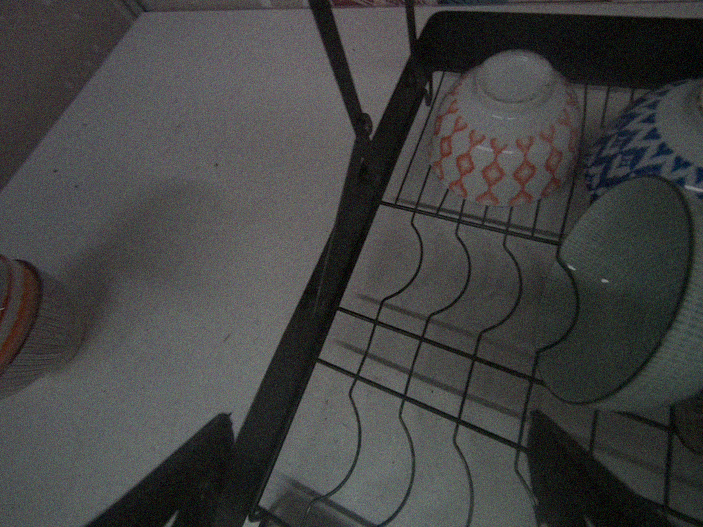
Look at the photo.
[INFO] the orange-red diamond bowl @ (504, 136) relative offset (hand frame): 8.0 centimetres to the right, then 6.9 centimetres up, then 14.6 centimetres forward
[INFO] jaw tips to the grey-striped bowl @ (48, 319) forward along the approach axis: 13.0 centimetres
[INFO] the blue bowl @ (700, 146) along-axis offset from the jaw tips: 11.1 centimetres
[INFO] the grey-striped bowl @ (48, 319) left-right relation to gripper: Left
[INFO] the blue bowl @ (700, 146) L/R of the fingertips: Right
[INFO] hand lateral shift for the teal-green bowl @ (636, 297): 14.0 centimetres to the right
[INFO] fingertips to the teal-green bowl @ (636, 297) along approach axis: 7.6 centimetres
